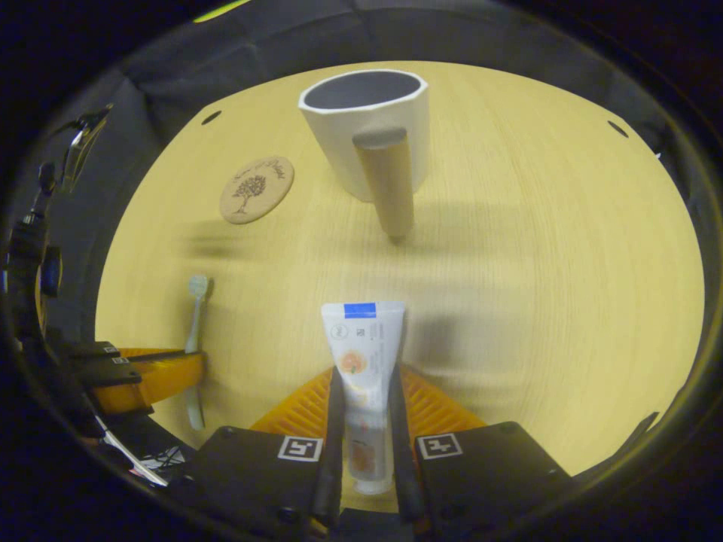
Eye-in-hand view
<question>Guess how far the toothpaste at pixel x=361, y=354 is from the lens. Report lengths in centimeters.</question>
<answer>12.7</answer>
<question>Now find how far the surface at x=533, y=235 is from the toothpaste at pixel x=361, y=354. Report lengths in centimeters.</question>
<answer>15.7</answer>
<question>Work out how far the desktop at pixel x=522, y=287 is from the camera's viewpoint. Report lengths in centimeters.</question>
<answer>14.5</answer>
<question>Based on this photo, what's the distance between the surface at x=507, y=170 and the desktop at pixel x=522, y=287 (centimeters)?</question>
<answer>11.9</answer>
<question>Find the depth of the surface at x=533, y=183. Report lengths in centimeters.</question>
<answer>16.6</answer>
